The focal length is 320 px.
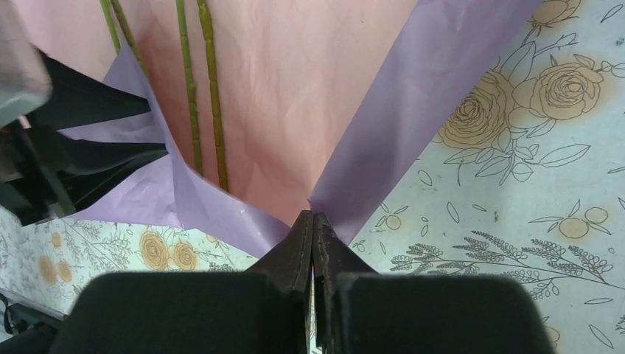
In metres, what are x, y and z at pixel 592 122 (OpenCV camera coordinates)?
(0.129, -0.027, 0.147)

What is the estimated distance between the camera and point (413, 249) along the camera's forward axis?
194 mm

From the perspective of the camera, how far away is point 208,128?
24.6cm

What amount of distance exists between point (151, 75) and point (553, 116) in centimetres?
28.1

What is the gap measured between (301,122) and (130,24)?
0.598 feet

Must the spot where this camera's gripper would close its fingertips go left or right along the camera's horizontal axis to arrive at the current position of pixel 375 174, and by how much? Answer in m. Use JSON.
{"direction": "right", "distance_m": 0.035}

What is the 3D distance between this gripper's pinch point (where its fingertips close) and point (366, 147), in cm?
5.6

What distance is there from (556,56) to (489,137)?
1.81 inches

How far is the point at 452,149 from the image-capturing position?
0.575 feet

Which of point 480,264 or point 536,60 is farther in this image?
point 480,264

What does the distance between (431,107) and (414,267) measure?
0.314 feet

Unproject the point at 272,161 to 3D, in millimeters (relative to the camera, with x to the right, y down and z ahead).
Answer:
(-31, -13, 227)

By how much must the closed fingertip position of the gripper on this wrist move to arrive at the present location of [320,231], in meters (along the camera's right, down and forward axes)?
(0.003, 0.000, -0.034)

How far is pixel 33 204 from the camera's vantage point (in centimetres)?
18.3

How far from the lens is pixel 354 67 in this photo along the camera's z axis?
19.1 centimetres

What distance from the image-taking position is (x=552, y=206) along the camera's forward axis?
159 millimetres

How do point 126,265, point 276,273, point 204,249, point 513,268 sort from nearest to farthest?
point 276,273 → point 513,268 → point 204,249 → point 126,265

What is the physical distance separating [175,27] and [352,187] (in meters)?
0.189

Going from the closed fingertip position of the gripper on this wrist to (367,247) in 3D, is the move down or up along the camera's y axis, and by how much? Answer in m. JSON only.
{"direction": "down", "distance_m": 0.025}

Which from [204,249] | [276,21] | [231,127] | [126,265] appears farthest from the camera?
[126,265]

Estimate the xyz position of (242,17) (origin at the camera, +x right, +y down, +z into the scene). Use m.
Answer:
(-0.050, -0.113, 0.218)

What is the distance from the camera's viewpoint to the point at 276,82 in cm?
21.6

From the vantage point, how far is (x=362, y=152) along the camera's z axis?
0.180 metres

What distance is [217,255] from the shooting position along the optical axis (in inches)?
10.47

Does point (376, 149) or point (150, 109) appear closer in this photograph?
point (376, 149)

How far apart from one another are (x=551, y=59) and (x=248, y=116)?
0.180 meters

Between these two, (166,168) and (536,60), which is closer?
(536,60)
